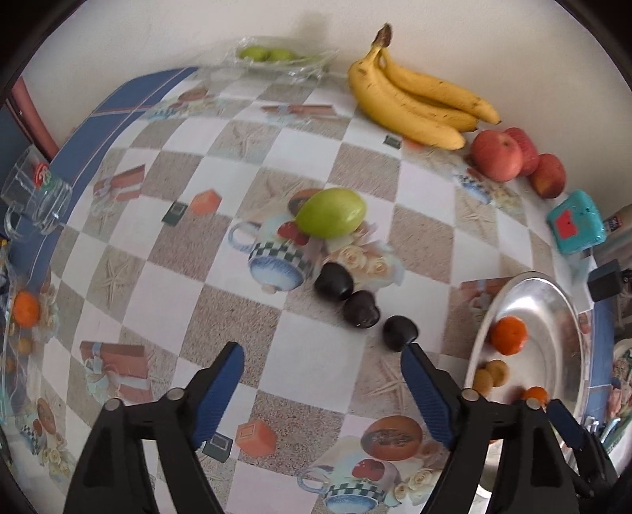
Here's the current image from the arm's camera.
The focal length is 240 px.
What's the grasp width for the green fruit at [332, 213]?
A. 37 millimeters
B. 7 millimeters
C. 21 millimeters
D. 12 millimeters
A
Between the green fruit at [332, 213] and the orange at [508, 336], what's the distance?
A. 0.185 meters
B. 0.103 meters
A
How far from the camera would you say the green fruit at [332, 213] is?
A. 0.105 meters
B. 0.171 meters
B
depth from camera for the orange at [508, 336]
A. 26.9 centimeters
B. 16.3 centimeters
B
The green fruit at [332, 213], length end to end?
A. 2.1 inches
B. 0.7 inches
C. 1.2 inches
A
